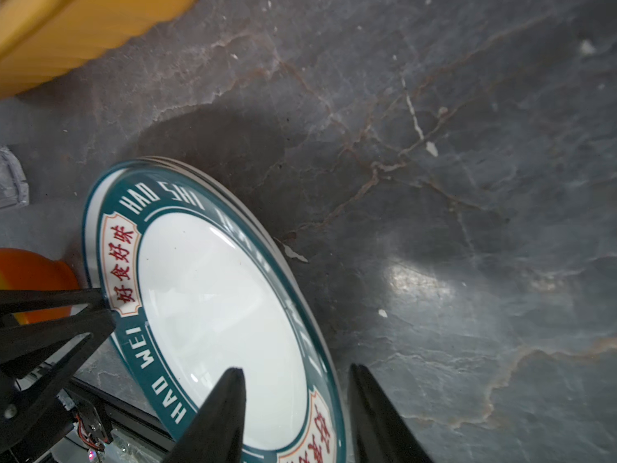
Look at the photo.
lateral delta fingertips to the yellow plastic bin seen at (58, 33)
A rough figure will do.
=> The sideways correction needed to align the end effector with the yellow plastic bin seen at (58, 33) is 10 centimeters left.
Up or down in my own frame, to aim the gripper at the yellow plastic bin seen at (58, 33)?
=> In the gripper's frame, the vertical direction toward the yellow plastic bin seen at (58, 33) is up.
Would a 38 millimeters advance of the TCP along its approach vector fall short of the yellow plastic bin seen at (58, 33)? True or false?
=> True
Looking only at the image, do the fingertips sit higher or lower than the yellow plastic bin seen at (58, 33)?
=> The fingertips are lower in the image.
